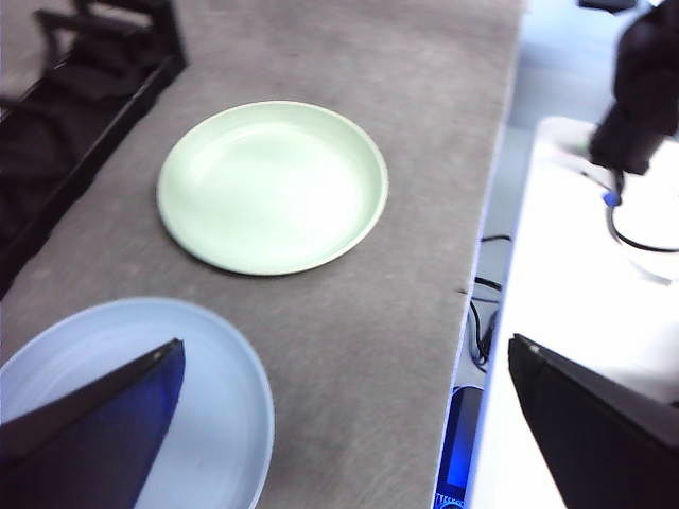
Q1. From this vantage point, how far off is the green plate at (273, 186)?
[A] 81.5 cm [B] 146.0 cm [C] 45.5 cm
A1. [C]

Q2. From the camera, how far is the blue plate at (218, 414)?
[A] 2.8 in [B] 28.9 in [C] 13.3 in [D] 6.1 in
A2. [C]

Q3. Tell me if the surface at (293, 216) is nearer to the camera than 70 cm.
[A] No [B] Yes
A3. [B]

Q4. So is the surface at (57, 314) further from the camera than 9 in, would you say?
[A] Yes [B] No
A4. [A]

